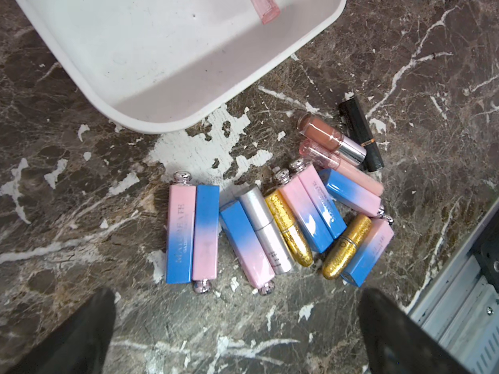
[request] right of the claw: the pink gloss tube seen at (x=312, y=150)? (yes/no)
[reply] yes
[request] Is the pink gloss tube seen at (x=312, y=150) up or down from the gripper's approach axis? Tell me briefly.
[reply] Move down.
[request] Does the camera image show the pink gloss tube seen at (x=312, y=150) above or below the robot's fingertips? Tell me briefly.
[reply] In the camera image, the pink gloss tube seen at (x=312, y=150) is above the robot's fingertips.
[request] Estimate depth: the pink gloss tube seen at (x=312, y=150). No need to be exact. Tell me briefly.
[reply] Close to 27 cm.
